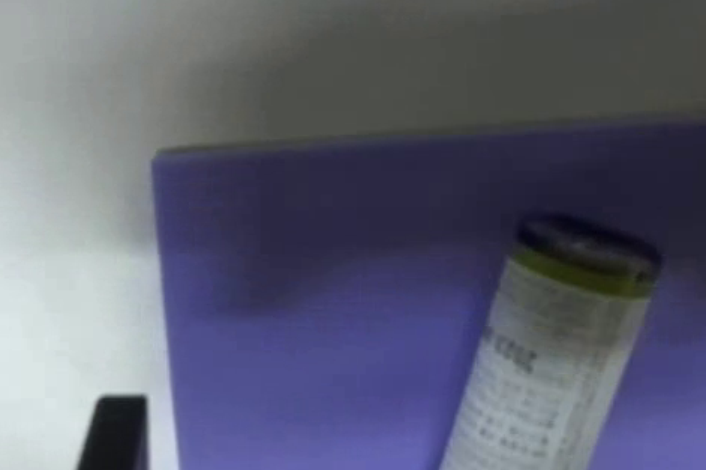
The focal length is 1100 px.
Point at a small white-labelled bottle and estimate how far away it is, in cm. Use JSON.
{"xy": [535, 421], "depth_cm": 19.1}
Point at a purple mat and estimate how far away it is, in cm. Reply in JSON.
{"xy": [296, 374], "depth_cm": 20.6}
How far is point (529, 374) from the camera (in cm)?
18.9
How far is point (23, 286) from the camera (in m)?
0.200
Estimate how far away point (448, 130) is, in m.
0.190
